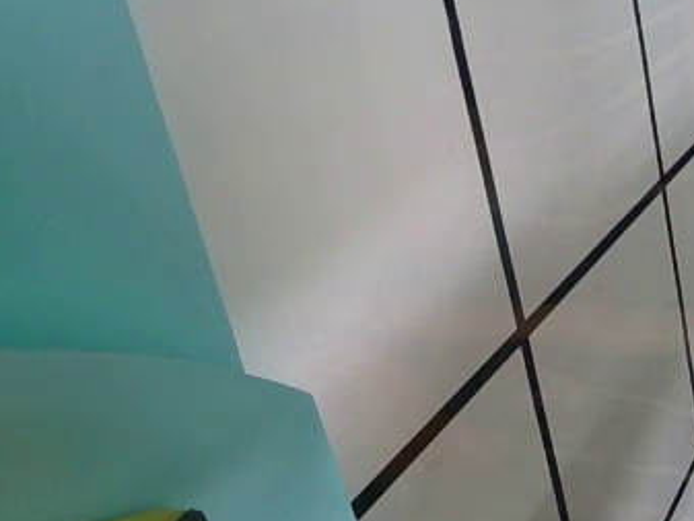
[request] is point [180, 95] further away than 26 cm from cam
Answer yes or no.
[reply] No
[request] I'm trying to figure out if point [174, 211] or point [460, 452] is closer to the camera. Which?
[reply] Point [174, 211]
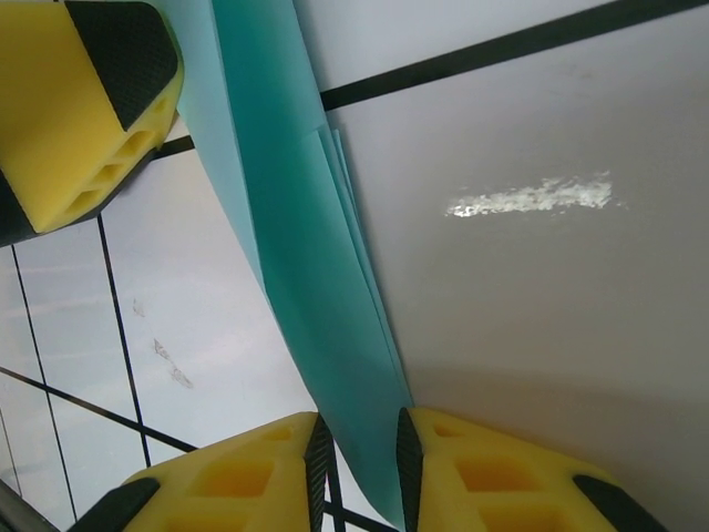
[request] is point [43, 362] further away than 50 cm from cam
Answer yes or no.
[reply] No
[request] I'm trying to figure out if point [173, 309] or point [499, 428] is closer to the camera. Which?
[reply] Point [499, 428]
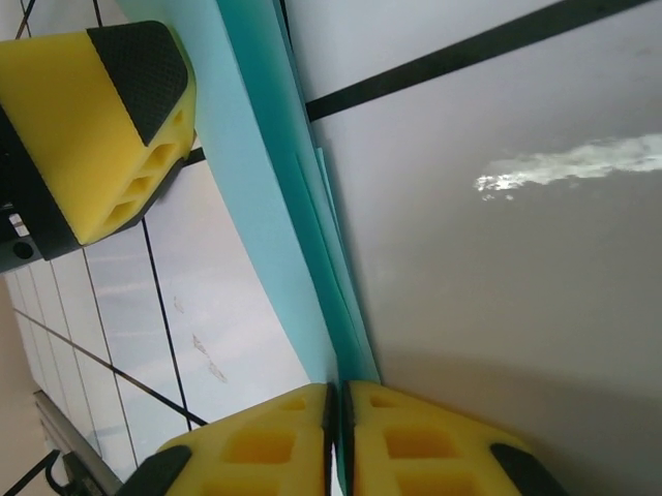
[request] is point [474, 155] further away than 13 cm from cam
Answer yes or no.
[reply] No
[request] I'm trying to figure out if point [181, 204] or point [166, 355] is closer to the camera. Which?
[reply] Point [181, 204]
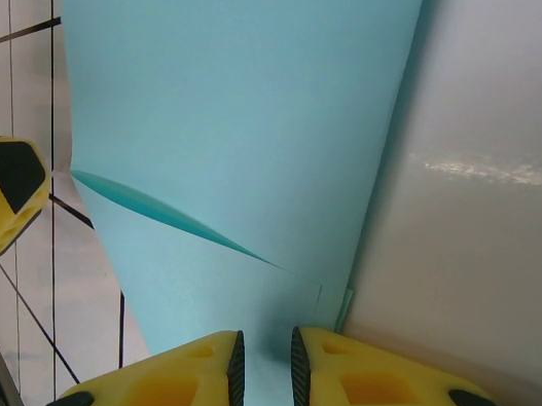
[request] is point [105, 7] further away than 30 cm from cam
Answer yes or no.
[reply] No
